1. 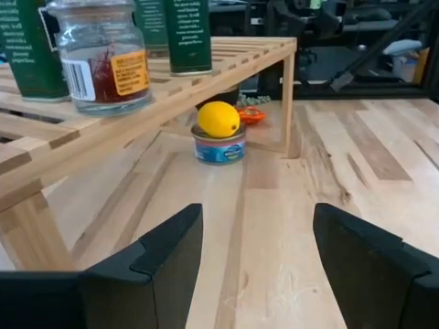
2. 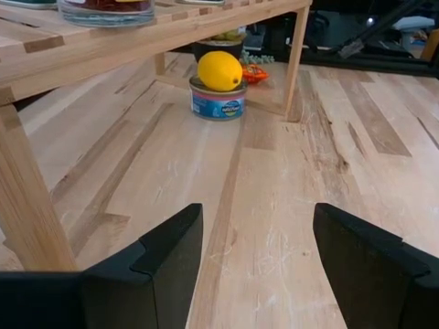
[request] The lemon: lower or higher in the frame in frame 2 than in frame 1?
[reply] higher
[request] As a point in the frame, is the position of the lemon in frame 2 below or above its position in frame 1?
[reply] above
